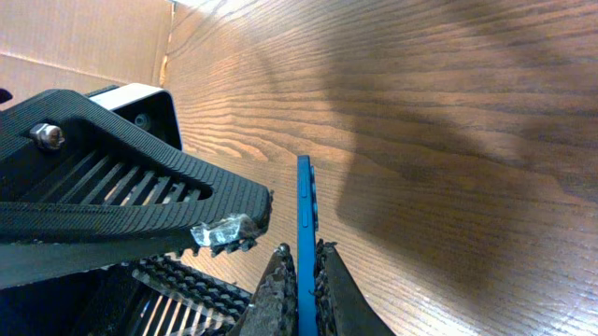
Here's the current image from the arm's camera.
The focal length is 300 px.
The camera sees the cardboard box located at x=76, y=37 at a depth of 25.0 inches.
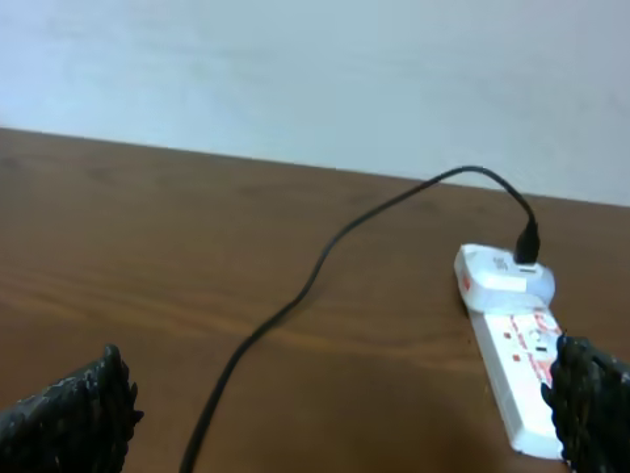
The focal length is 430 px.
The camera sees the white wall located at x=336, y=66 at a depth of 22.0 inches.
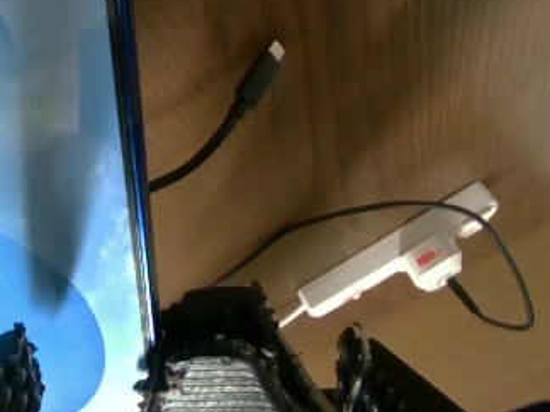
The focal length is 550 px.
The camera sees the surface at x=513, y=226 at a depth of 33.3 inches.
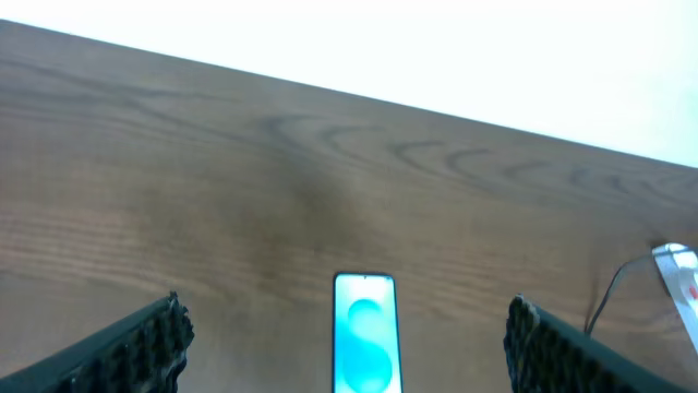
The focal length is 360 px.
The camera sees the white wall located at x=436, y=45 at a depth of 20.2 inches.
